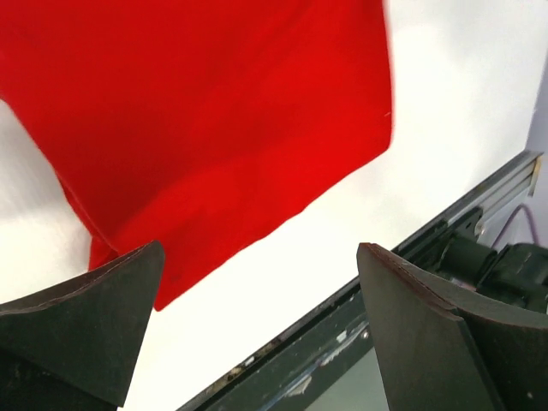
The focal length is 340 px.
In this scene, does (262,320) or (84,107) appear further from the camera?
(262,320)

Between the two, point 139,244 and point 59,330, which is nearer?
point 59,330

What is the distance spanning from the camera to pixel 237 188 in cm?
24.1

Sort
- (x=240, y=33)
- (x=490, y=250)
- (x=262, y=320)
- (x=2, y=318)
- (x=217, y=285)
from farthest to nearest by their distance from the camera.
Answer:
(x=490, y=250)
(x=262, y=320)
(x=217, y=285)
(x=240, y=33)
(x=2, y=318)

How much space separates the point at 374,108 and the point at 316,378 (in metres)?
0.32

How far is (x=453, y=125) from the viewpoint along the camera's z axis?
1.317 ft

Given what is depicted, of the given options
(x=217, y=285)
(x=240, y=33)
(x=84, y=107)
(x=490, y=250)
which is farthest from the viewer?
(x=490, y=250)

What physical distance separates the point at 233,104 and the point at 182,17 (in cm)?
5.6

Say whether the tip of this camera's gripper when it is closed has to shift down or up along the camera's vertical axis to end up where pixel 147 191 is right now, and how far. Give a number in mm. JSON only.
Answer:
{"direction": "up", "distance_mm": 30}

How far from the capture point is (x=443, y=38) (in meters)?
0.34

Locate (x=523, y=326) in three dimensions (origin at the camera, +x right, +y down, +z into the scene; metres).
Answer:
(0.041, 0.019, 0.055)

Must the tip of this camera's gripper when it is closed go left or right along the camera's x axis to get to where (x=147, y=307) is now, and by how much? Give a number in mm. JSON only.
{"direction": "left", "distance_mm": 44}

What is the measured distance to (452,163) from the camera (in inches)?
17.04

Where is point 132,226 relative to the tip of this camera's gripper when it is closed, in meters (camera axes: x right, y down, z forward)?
(-0.082, -0.008, 0.055)

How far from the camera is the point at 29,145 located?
0.541 ft

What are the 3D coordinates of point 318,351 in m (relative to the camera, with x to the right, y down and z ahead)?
(0.049, 0.167, 0.393)

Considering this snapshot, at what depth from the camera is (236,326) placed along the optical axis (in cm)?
29.6

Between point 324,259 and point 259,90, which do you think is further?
point 324,259

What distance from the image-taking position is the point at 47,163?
0.563 ft

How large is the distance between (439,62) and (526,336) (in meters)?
0.36

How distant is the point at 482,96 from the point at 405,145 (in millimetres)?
159

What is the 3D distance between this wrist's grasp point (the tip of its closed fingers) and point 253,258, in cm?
13.3

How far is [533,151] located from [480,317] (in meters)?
0.71

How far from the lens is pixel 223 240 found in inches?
9.80

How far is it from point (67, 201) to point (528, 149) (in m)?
0.72

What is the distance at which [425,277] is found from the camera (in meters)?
0.10

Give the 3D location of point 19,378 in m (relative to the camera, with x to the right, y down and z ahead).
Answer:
(-0.050, 0.033, 0.064)
